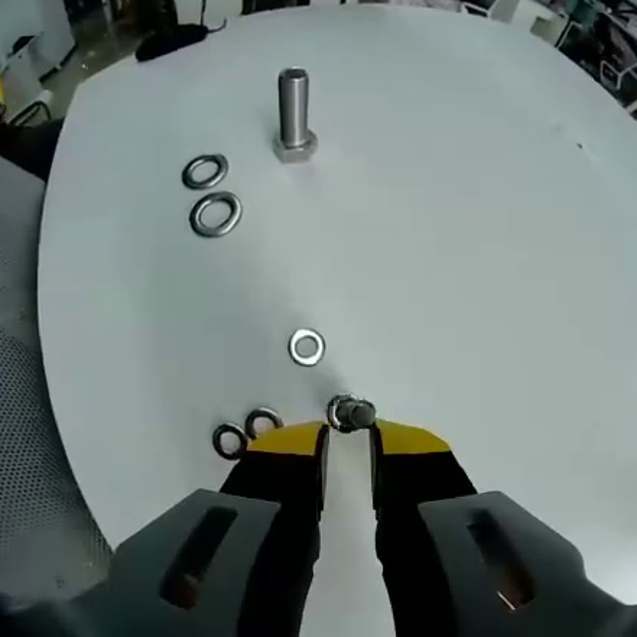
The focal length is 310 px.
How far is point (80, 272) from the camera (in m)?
0.164
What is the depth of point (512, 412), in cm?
15.4
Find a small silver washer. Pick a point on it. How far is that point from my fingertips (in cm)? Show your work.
Where the fingertips would meet: pixel (363, 412), depth ≈ 12.8 cm
Small silver washer: pixel (302, 334), depth ≈ 16.2 cm
Ahead = object depth - fingertip depth = 16.2 - 12.8 = 3.4 cm
Right of the fingertips ≈ -3.0 cm
Down from the fingertips ≈ -3.1 cm
Straight-line distance = sqrt(ahead^2 + right^2 + down^2) = sqrt(3.4^2 + (-3.0)^2 + (-3.1)^2) = 5.5 cm
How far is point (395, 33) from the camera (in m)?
0.347
